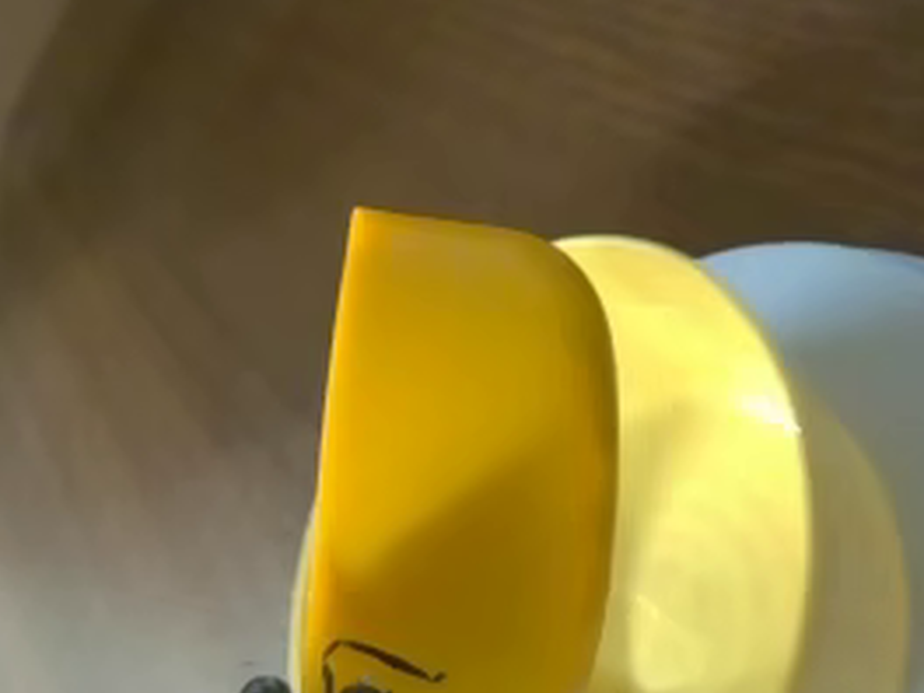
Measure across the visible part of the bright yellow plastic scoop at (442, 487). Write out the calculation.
Actual span ≈ 2.9 cm
Opposite edges: (319, 471), (614, 510)
Span in the image = √((614 − 319)² + (510 − 471)²) = 298 px
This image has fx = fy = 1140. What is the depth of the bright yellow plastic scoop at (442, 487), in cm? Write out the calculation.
Depth = focal length × actual span / span in the image = 1140 × 2.9 / 298 = 11.1 cm
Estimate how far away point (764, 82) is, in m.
0.296
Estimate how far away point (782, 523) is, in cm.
20.0
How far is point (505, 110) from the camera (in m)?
0.383
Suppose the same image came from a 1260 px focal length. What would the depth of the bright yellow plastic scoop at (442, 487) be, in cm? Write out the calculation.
Depth = focal length × actual span / span in the image = 1260 × 2.9 / 298 = 12.3 cm
